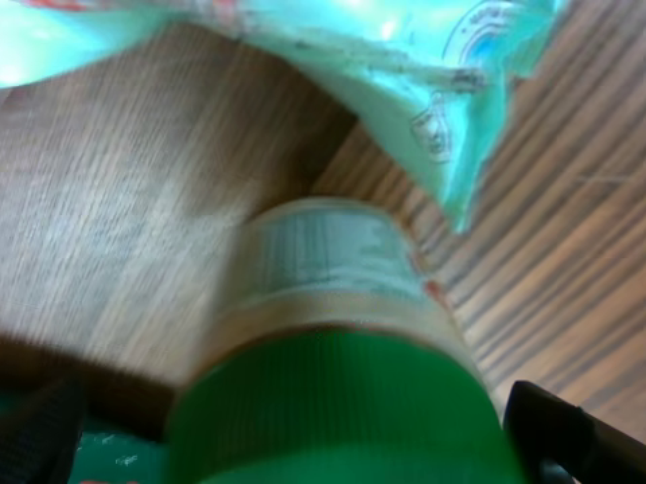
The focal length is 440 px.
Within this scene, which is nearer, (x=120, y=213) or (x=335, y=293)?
(x=335, y=293)

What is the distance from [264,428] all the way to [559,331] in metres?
0.132

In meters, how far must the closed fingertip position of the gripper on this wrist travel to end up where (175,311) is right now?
0.070

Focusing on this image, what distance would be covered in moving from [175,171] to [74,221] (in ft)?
0.124

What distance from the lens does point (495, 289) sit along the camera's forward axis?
148mm

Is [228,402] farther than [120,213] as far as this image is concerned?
No

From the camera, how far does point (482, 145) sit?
0.083m

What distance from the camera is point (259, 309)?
0.085 meters

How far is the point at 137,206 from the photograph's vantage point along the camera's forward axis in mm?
129

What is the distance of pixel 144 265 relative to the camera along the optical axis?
0.455 ft

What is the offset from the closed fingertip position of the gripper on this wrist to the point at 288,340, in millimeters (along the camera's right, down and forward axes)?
(0, -17, -20)

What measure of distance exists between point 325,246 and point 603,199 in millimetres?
90

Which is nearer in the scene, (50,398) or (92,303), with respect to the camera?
(50,398)

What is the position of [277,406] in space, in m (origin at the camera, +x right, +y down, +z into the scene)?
(-0.007, 0.025, 0.065)

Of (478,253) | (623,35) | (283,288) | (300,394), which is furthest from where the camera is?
(478,253)

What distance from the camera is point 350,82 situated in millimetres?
67

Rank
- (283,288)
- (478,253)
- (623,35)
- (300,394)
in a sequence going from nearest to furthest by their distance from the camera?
1. (300,394)
2. (283,288)
3. (623,35)
4. (478,253)

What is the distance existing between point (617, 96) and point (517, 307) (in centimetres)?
7.0

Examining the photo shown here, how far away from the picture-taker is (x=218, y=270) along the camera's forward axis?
140 millimetres

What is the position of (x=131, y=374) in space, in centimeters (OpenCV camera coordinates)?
(-7.3, 5.1, 16.2)

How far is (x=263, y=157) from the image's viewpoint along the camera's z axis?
122 millimetres

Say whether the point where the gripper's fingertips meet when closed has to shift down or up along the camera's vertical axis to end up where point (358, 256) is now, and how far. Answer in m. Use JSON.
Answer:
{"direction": "up", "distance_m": 0.031}

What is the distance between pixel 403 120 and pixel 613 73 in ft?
0.254

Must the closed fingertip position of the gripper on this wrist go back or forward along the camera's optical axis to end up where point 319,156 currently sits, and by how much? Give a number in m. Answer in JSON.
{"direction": "forward", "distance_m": 0.028}

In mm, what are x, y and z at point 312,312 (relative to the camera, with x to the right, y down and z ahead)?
(-2, 13, 80)

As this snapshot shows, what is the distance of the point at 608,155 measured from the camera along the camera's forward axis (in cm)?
12.7

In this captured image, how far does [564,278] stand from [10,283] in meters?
0.185
